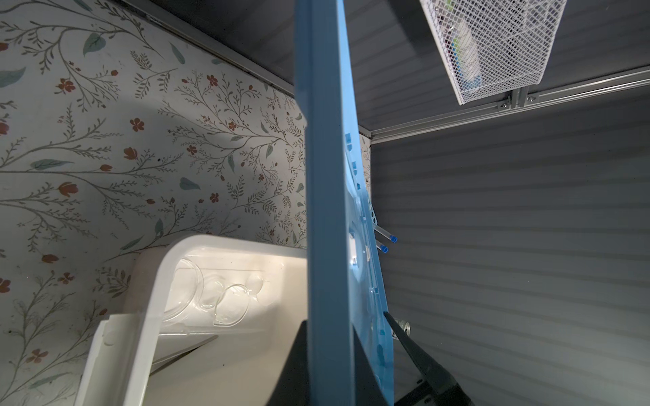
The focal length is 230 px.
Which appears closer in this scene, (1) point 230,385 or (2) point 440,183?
(1) point 230,385

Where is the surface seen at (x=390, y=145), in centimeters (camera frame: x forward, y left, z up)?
(91.9, -26.3, 21.8)

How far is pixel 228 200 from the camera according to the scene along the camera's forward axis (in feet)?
1.388

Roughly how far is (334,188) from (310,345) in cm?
4.1

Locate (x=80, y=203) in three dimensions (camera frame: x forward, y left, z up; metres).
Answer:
(0.275, 0.295, -0.001)

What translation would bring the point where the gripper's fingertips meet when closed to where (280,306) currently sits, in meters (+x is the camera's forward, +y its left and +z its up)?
(0.418, 0.101, -0.166)

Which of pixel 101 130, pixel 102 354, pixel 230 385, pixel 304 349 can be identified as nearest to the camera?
pixel 304 349

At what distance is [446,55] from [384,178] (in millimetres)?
667

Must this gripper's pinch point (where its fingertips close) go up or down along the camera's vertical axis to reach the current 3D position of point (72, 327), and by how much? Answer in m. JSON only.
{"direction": "down", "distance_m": 0.086}

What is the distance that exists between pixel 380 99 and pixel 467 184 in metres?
0.388

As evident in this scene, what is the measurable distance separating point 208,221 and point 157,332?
0.736 feet

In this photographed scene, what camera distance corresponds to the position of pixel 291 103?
0.552 meters

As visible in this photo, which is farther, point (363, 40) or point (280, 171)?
point (280, 171)

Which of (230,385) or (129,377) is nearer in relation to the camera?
(129,377)

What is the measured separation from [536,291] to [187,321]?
85.6 centimetres

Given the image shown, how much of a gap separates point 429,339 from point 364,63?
0.846 m

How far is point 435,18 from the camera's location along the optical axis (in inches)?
8.77

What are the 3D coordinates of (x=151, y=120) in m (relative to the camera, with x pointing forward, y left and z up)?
(0.333, 0.253, 0.112)

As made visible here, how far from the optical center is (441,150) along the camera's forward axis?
0.800 m

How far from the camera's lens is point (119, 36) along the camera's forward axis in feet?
1.006

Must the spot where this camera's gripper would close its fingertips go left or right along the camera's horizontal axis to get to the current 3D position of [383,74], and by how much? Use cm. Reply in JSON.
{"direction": "right", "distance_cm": 14.1}

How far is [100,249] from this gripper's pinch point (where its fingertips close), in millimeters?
342

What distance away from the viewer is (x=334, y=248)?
6.5cm

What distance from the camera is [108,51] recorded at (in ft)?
0.977

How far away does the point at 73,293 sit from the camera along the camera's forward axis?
26.8 cm

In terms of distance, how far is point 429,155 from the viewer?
0.827 metres

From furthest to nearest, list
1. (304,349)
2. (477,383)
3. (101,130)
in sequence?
(477,383), (101,130), (304,349)
